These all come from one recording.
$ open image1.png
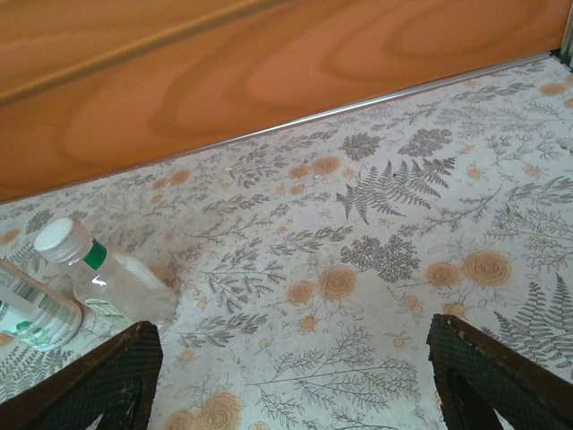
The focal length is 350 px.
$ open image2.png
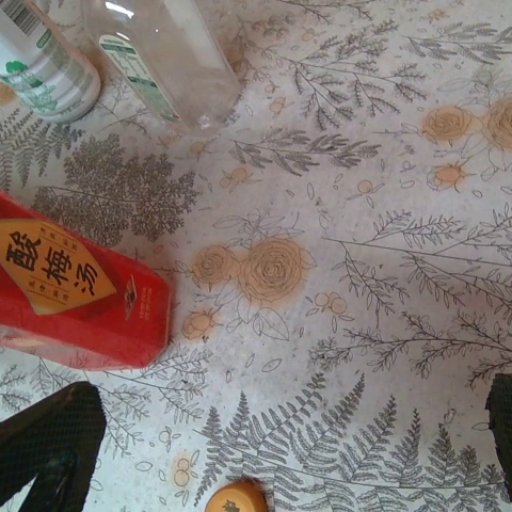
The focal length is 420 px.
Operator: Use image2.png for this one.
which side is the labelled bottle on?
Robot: left
